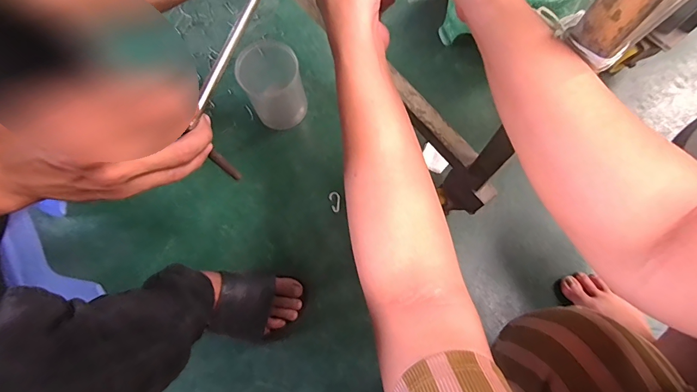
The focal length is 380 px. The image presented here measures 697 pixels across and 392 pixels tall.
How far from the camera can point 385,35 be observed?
1.067ft

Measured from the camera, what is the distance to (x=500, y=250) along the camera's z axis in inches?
25.83

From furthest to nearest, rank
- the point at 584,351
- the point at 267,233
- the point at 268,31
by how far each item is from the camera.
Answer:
the point at 268,31
the point at 267,233
the point at 584,351

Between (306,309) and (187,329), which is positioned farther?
(306,309)

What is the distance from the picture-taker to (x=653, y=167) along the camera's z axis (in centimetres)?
23.2

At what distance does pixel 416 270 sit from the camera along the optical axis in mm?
282

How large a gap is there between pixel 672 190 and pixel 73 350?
381 mm

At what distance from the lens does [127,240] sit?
2.285ft

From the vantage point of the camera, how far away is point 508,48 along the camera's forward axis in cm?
25.9

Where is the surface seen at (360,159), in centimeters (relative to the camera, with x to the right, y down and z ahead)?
(1.0, -2.8, 29.6)

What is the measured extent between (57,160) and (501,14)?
11.56 inches

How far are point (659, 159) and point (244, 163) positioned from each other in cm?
60.7

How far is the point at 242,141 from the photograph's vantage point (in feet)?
2.35

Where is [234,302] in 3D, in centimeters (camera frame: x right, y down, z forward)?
(-16.8, 15.8, 56.0)

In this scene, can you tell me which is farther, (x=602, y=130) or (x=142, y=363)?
(x=142, y=363)

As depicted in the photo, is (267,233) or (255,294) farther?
(267,233)

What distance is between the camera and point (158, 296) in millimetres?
401

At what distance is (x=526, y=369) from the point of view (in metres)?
0.31

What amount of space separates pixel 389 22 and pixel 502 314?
0.58m

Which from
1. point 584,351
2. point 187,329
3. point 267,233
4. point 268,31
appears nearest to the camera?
point 584,351

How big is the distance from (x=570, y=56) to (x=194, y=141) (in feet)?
0.87

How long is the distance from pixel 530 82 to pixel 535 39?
29 mm

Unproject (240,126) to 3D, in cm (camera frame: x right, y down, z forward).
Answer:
(-20.9, -13.5, 73.0)
